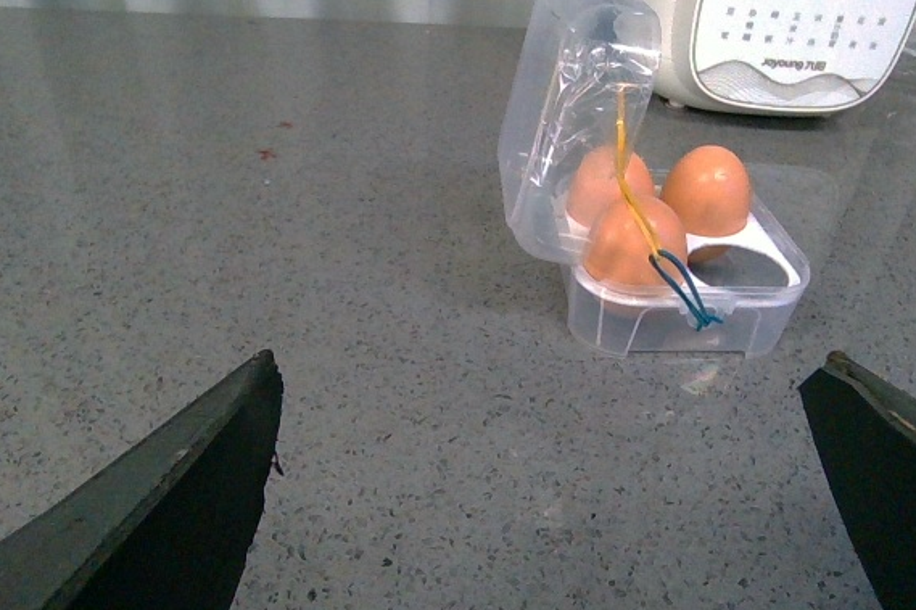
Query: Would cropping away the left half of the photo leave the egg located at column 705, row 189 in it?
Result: yes
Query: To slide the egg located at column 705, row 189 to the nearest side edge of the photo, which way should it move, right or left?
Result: right
